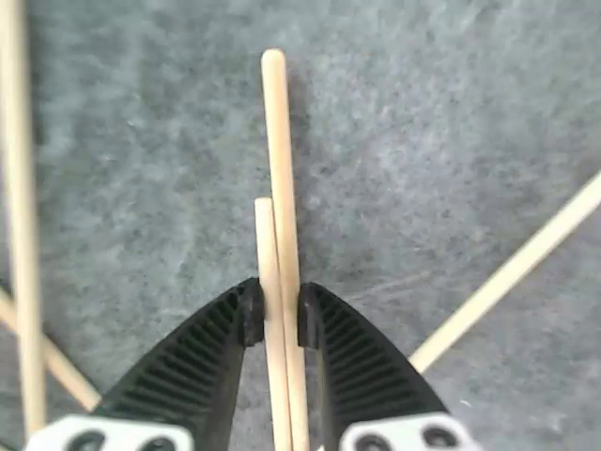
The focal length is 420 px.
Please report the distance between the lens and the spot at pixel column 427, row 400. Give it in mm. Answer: The spot at pixel column 427, row 400 sits about 83 mm away.
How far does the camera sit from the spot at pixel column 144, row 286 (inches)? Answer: It's 5.1 in away.
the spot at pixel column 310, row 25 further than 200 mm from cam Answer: nope
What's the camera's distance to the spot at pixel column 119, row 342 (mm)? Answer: I'd say 135 mm.
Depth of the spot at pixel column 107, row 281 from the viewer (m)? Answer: 0.128 m, roughly.
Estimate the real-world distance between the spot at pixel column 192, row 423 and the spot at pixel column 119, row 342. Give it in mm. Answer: ~70 mm
